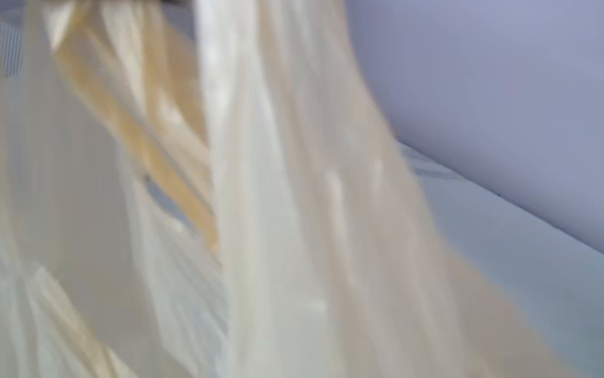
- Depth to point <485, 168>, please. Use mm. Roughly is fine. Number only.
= 630
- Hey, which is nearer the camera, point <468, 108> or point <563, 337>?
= point <563, 337>
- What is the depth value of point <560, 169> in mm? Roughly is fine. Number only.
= 538
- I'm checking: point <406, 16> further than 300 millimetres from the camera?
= yep
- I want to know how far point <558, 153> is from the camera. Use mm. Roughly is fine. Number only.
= 533
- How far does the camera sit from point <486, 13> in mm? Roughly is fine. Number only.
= 541
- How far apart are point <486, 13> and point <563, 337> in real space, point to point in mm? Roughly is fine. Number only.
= 346
